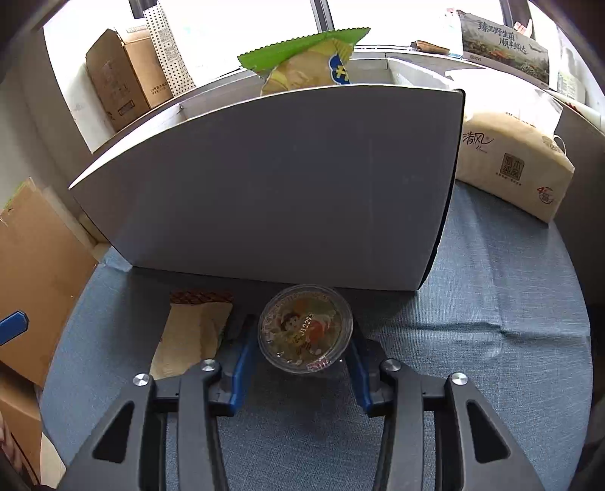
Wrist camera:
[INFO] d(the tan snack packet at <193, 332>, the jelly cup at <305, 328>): 7.6cm
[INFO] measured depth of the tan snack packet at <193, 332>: 13.3cm
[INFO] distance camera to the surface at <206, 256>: 15.4cm
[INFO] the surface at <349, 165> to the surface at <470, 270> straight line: 12.4cm
